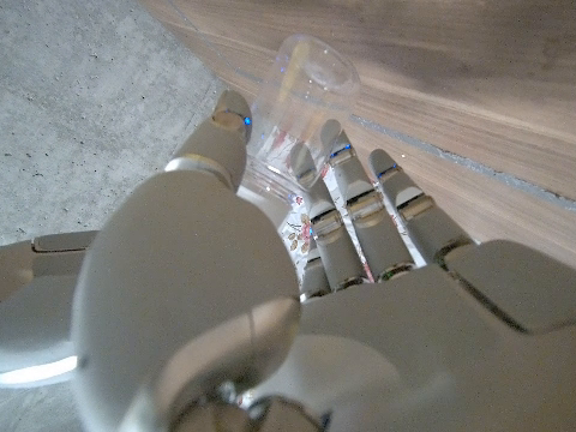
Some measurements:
Q: Is the surface at (3, 234) or is the surface at (52, 411) the farther one from the camera?
A: The surface at (52, 411).
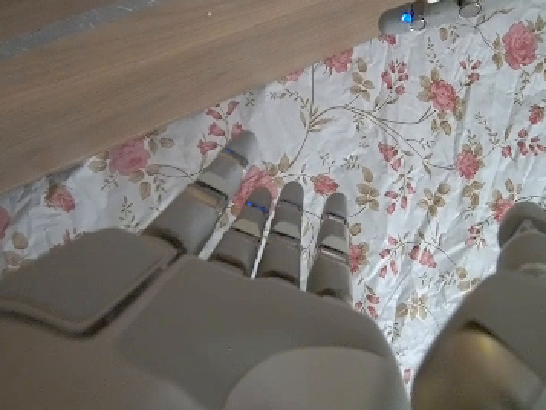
Q: Is the surface at (20, 162) or is the surface at (383, 63) the farther one from the camera?
A: The surface at (383, 63).
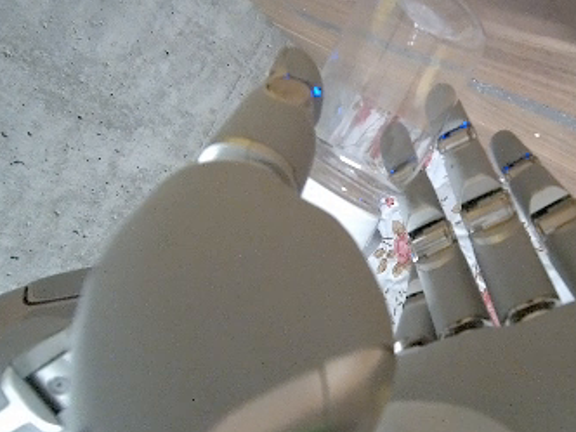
Q: Is the surface at (517, 73) or is the surface at (200, 124) the farther one from the camera?
A: The surface at (200, 124).
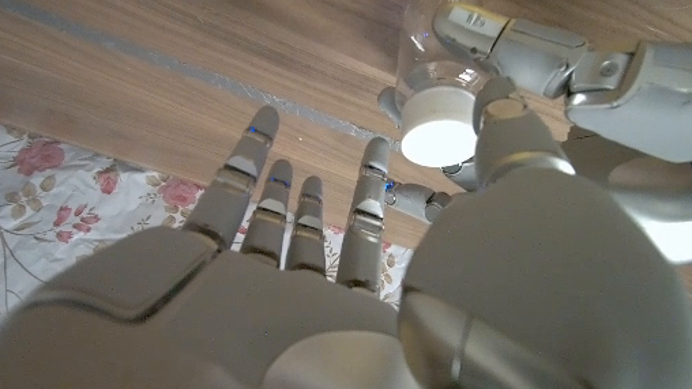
Q: Is the surface at (57, 191) or is the surface at (282, 30) the farther one from the camera?
A: The surface at (57, 191).
